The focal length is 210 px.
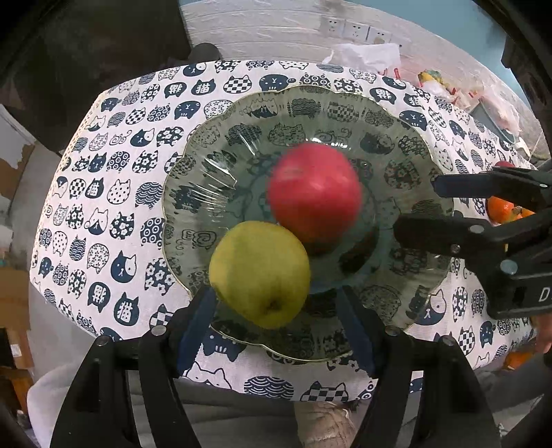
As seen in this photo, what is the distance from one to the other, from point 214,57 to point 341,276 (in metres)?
0.85

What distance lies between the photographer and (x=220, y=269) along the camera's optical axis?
0.390ft

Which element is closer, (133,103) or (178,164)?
(178,164)

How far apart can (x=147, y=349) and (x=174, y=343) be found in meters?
0.01

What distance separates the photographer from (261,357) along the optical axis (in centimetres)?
14.7

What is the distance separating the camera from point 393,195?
187mm

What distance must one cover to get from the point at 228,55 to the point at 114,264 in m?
0.88

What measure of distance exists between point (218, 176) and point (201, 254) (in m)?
0.08

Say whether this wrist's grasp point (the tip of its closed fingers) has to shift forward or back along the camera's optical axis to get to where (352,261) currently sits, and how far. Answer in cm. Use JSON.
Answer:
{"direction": "forward", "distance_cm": 5.0}

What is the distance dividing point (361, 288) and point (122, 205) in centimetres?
27.9

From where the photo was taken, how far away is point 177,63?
19.76 inches

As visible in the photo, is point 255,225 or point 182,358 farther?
point 255,225

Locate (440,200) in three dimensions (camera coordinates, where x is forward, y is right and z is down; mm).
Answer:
(143, 146, -28)

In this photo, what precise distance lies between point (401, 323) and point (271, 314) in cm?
8.8

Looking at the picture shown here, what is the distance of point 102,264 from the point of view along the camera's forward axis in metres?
0.18

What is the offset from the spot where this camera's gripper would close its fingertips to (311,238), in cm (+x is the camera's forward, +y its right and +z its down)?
(1.8, 2.6, -3.0)

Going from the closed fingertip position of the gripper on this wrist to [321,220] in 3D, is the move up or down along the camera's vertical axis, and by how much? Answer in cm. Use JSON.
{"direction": "up", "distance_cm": 4.3}

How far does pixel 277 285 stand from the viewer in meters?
0.11

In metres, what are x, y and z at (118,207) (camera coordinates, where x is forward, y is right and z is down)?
(0.210, -0.193, -0.030)

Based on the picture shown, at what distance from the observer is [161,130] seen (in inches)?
9.44

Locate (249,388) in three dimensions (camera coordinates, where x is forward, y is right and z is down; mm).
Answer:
(137, -21, 127)

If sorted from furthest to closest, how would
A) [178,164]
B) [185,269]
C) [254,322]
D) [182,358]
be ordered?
[178,164]
[185,269]
[254,322]
[182,358]

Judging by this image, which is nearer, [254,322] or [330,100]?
[254,322]

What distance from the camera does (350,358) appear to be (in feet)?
0.47

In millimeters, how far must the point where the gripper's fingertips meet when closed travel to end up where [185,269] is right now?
67

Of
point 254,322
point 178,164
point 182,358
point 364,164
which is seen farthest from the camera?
point 364,164

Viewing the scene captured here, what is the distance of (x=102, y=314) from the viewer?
15.6 centimetres
